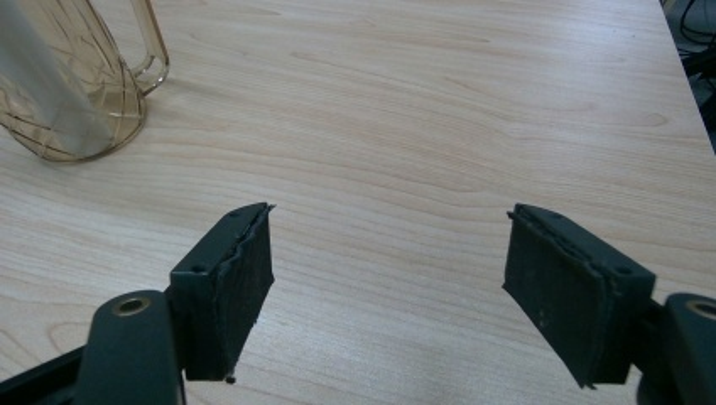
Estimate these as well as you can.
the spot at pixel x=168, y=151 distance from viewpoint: 22 cm
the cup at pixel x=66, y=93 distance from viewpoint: 19 cm
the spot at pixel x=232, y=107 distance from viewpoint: 24 cm
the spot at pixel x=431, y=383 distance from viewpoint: 14 cm
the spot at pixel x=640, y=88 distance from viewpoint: 25 cm
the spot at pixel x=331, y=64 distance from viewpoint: 27 cm
